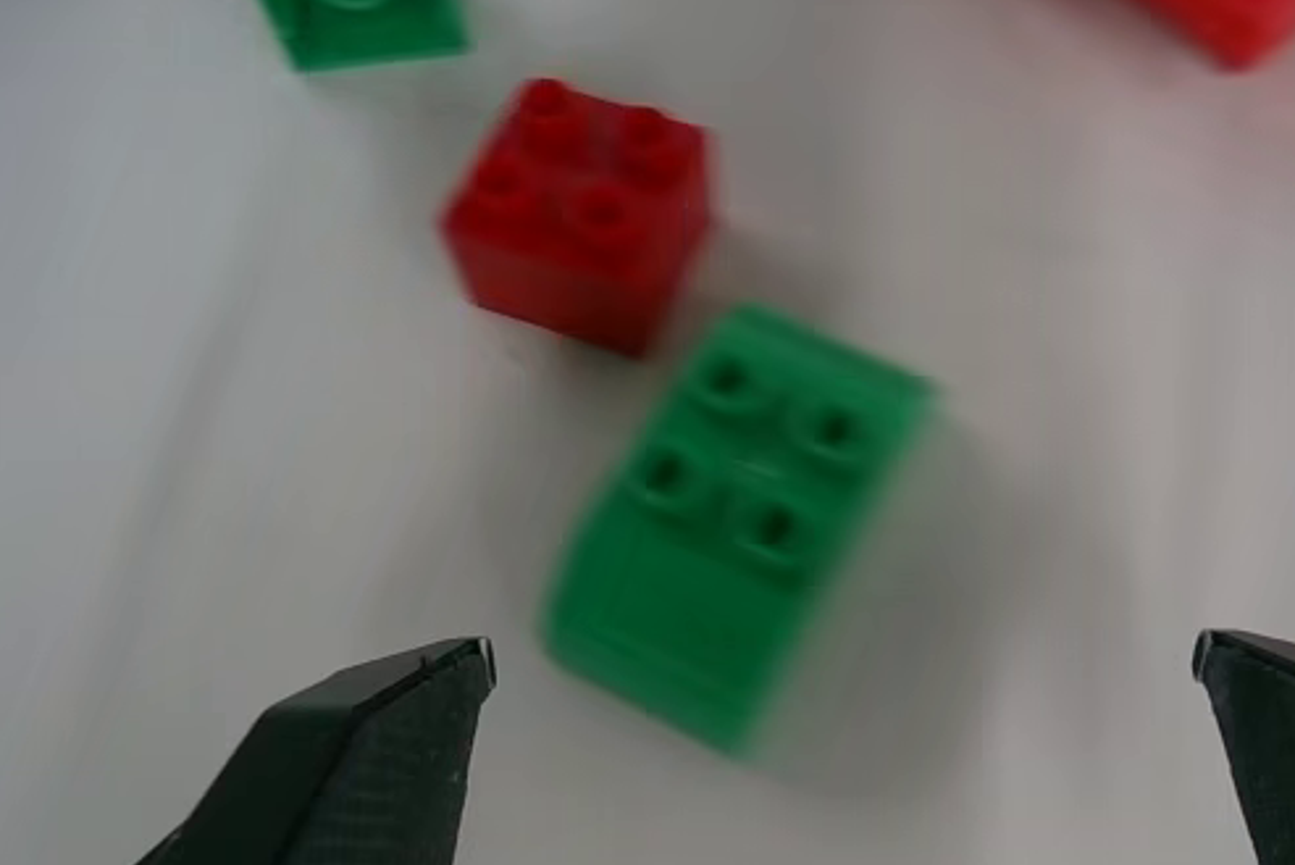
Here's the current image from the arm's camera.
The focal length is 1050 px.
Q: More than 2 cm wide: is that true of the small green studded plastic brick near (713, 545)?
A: yes
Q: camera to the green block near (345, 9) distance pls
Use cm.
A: 18.0 cm
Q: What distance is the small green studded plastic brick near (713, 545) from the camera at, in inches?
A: 5.5 in
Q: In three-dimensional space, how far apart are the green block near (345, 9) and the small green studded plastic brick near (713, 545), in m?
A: 0.123 m
